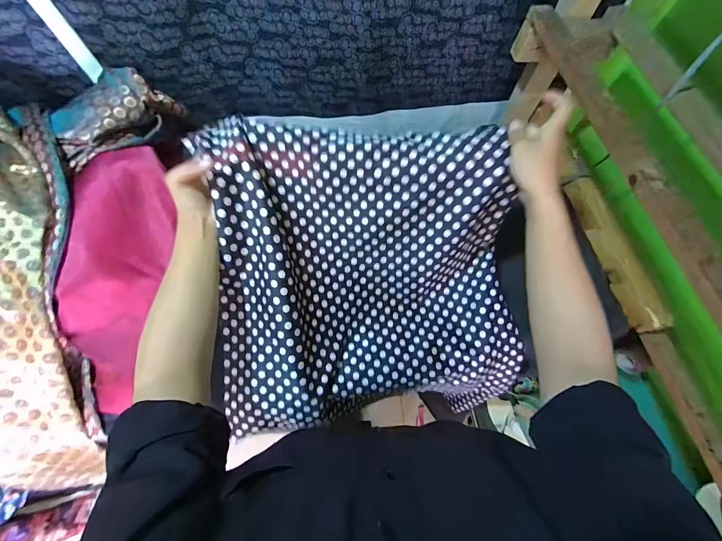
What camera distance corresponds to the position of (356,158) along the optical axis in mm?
413

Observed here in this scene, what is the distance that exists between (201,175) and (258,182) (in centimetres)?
6.6

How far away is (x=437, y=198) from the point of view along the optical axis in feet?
1.40

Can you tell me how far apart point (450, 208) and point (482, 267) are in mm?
139

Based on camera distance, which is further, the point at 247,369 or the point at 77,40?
the point at 77,40

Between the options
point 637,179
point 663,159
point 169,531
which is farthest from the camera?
point 663,159

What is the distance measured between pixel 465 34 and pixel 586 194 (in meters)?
0.42

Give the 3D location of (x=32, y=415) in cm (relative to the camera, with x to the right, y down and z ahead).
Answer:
(-46.4, 20.6, 43.3)

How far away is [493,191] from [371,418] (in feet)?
3.79

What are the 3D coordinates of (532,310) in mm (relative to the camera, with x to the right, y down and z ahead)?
(214, 50, 380)

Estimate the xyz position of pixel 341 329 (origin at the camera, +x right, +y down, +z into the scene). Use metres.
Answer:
(-0.032, 0.099, 0.507)

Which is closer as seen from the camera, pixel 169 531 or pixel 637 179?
pixel 169 531

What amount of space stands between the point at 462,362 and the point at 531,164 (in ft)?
1.01

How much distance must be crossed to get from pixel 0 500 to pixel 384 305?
681mm

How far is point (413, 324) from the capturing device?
0.52 metres

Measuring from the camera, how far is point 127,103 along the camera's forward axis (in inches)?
20.52

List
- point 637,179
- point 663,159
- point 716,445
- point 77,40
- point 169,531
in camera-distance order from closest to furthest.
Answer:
1. point 169,531
2. point 637,179
3. point 716,445
4. point 77,40
5. point 663,159

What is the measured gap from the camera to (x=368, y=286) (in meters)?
0.52

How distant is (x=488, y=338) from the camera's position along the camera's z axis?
1.617ft

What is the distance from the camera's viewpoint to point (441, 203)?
17.03 inches

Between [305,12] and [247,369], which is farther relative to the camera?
[305,12]

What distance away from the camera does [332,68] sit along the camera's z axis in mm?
661

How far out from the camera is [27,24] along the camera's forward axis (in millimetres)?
514
